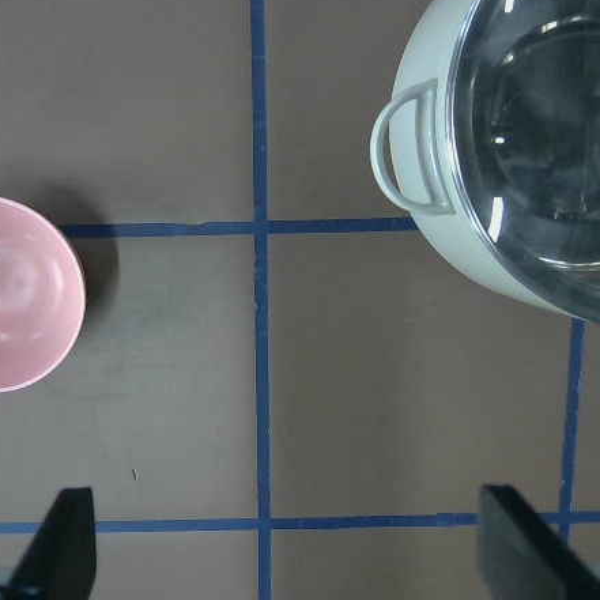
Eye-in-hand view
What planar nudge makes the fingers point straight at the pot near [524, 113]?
The move is 176 mm to the right and 136 mm up.
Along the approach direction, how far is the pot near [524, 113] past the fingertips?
Estimated 262 mm.
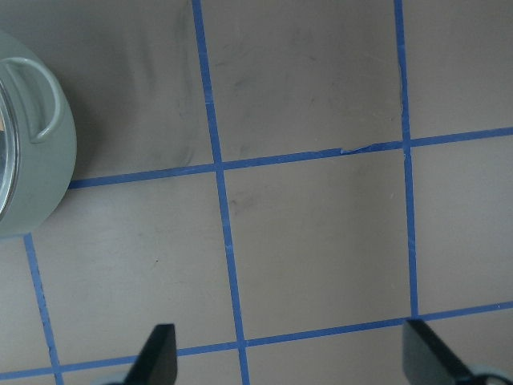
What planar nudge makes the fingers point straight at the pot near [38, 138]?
The move is 204 mm to the left and 90 mm up.
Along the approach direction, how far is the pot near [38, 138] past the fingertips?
Estimated 171 mm.
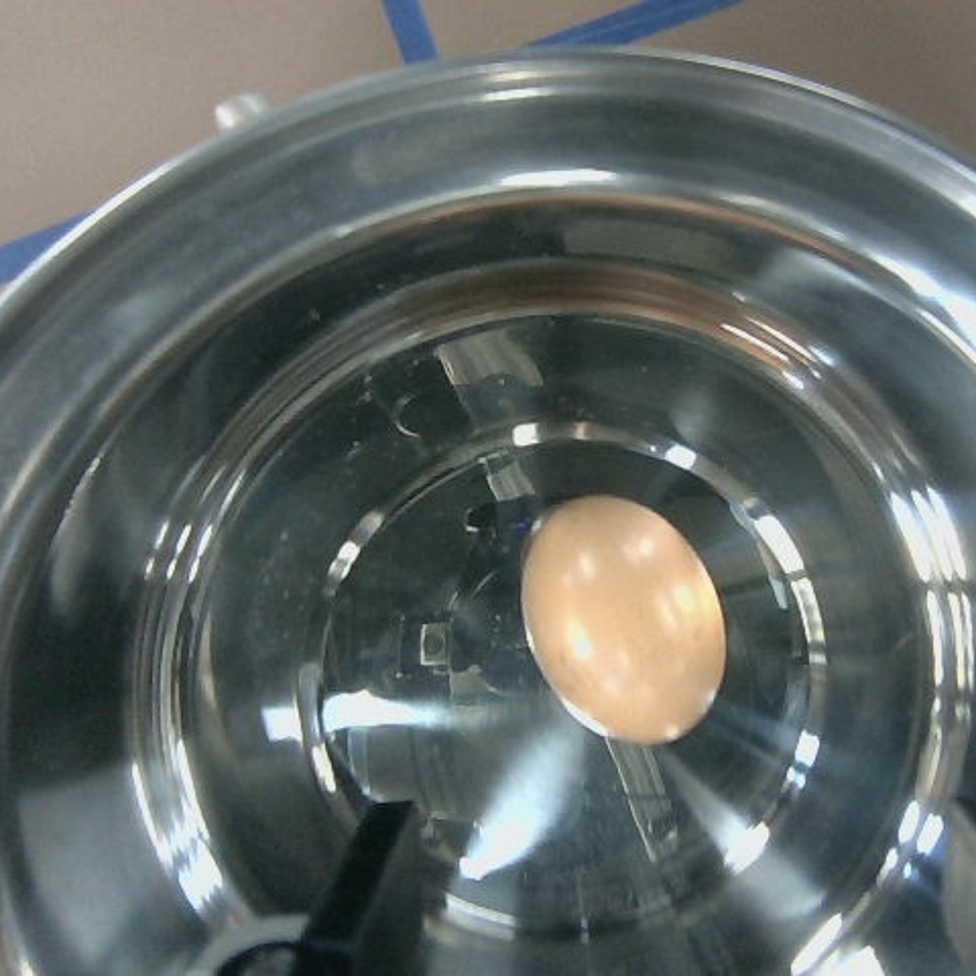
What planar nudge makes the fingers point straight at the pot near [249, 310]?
The move is 74 mm to the left and 88 mm up.
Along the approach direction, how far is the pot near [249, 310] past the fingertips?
Estimated 12 mm.
